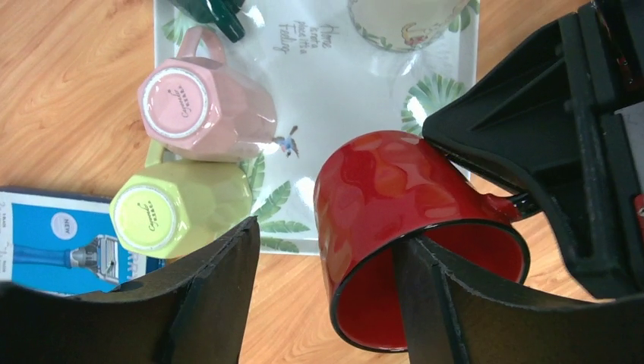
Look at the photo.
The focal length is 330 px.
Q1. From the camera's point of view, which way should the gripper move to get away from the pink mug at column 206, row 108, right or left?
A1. Right

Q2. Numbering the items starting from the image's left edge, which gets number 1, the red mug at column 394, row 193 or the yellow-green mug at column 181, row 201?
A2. The yellow-green mug

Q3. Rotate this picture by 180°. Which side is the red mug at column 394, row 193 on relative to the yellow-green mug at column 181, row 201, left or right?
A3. Left

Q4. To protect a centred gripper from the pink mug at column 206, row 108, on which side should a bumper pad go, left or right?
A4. Left

